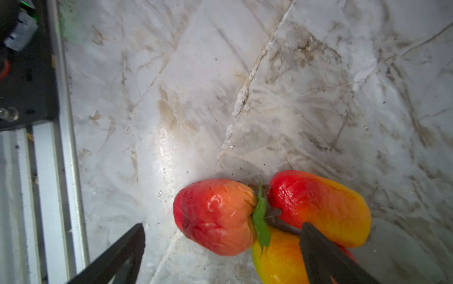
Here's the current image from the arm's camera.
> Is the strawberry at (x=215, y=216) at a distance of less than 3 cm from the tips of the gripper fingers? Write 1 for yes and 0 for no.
1
